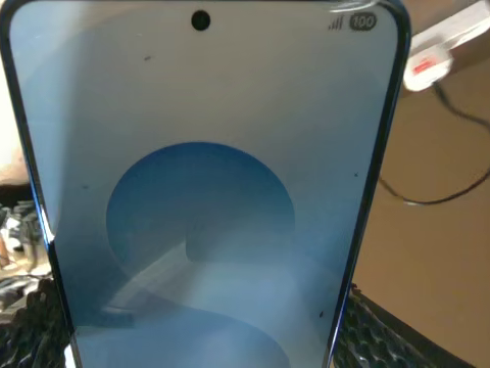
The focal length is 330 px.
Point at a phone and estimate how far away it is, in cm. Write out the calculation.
Pixel: (203, 107)
Edge pixels: (31, 183), (374, 184)
Apparent span = sqrt((374 - 31)**2 + (184 - 183)**2) = 343 px
Physical span ~ 7.4 cm
Distance = focal length * physical span / apparent span = 330 * 7.4 / 343 = 7.1 cm
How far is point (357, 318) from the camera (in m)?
0.081
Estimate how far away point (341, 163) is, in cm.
6.9
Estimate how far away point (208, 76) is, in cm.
6.3
